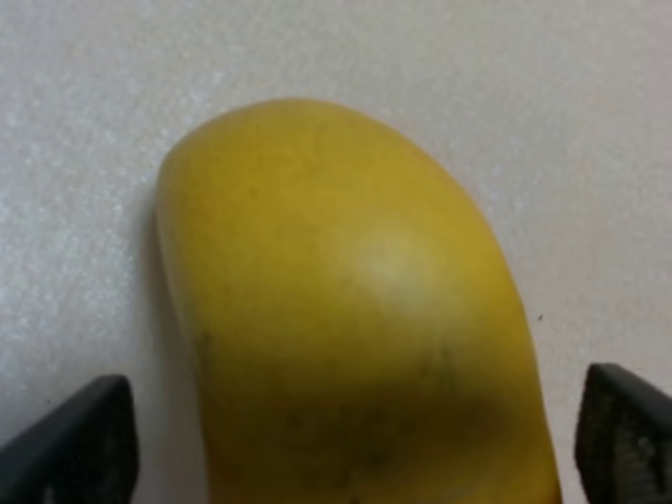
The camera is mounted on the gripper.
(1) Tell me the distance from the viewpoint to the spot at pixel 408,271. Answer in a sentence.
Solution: That's 8.7 cm.
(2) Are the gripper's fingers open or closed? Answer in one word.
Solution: Open
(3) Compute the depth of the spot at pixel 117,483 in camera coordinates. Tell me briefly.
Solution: Looks like 10.7 cm.
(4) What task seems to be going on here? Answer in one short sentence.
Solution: The gripper seems to be lining up to pick up a yellow, mango-like object.
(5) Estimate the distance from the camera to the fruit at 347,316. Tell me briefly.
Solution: Maybe 8.6 cm.
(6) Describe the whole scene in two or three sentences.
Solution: A smooth, rounded yellow object that looks like a mango lies on a pale, speckled surface. Two dark gripper fingertips, blurry in the view, show at the lower left and lower right on either side of it. Nothing else stands out on the surface.
